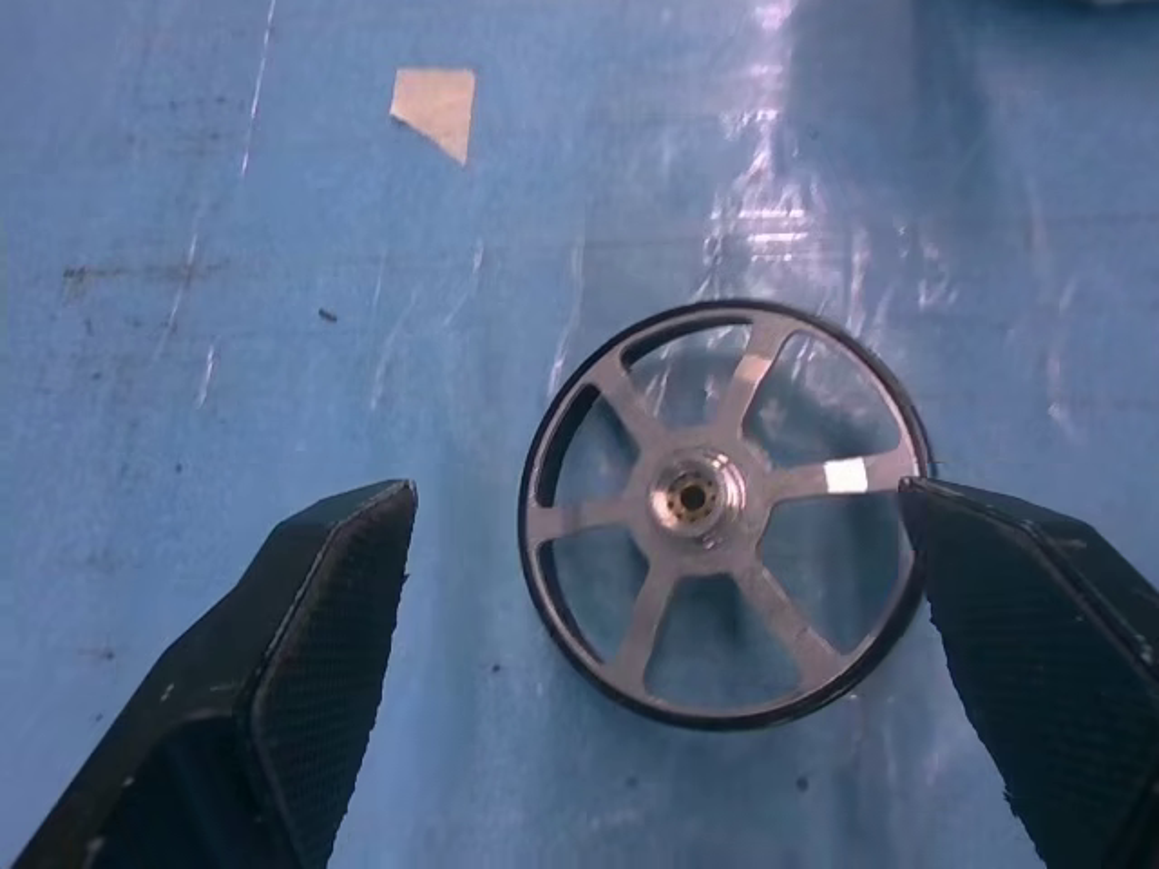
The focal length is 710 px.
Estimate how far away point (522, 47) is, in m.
0.193
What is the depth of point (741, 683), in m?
0.150
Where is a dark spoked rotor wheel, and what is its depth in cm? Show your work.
Position in the image: (698, 498)
Edges: (707, 728), (736, 300)
Span in the image = √((736 − 707)² + (728 − 300)²) = 429 px
Physical span ≈ 8.2 cm
Depth = focal length × physical span ÷ span in the image = 710 × 8.2 ÷ 429 = 13.6 cm
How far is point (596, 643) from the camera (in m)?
0.159
